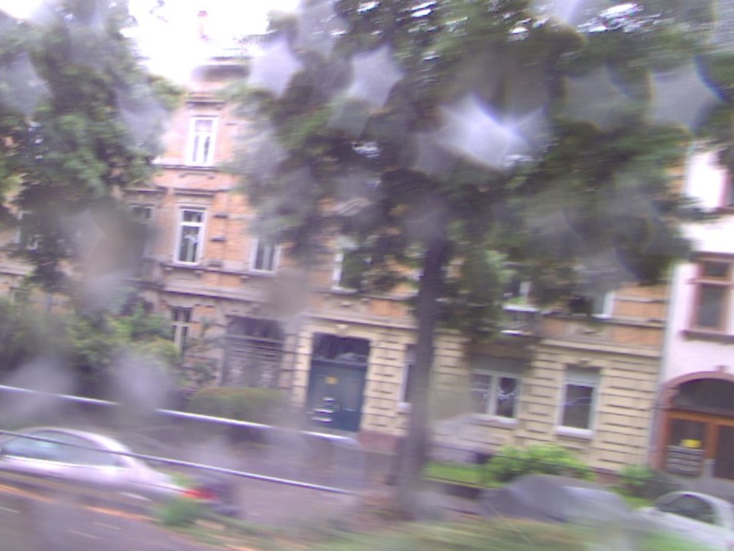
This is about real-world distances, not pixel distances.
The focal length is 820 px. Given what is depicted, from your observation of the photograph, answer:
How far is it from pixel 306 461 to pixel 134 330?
752 centimetres

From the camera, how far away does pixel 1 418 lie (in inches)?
755

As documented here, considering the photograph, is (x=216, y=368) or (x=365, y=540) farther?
(x=216, y=368)

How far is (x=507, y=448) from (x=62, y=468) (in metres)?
16.6

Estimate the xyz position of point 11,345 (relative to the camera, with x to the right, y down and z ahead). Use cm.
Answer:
(-1085, 198, 2371)

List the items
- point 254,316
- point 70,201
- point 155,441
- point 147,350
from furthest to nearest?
1. point 254,316
2. point 147,350
3. point 155,441
4. point 70,201

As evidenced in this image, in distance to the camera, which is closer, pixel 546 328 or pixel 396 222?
pixel 396 222

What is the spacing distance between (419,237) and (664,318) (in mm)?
14667

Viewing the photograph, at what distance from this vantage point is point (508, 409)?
3302cm

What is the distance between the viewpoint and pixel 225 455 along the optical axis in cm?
2176

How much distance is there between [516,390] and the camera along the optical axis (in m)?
32.7

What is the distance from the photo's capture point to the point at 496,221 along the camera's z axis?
46.3 ft

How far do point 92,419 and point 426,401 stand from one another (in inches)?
474

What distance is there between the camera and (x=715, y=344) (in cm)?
2688

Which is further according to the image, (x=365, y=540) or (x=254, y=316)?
(x=254, y=316)

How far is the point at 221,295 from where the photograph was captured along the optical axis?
98.4ft

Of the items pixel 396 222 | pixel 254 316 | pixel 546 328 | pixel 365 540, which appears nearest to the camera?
pixel 365 540

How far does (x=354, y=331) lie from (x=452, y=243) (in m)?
10.4

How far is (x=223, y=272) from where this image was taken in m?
30.1

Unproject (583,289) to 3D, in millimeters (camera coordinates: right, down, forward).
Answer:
(4090, 309, 16961)

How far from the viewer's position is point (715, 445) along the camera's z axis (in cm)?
2671

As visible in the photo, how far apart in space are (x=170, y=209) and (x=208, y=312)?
13.5 feet

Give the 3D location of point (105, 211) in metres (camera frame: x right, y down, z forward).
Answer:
(-6.30, -1.53, 19.39)
